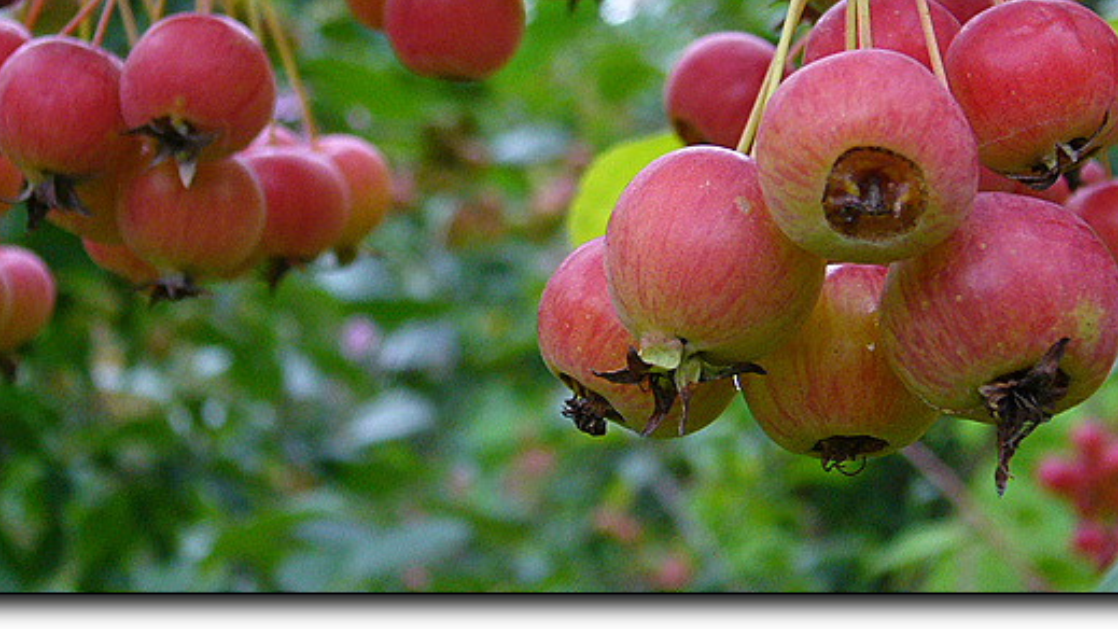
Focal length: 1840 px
How wide is the red crabapple at (1007, 317), for grasping purposes? I need it in mm. A rough figure will do. Leave out the unit.
=> 26
At what distance from the camera does the red crabapple at (1007, 317) appear? I need it in mm. A rough figure will do. Leave out the unit.
=> 227
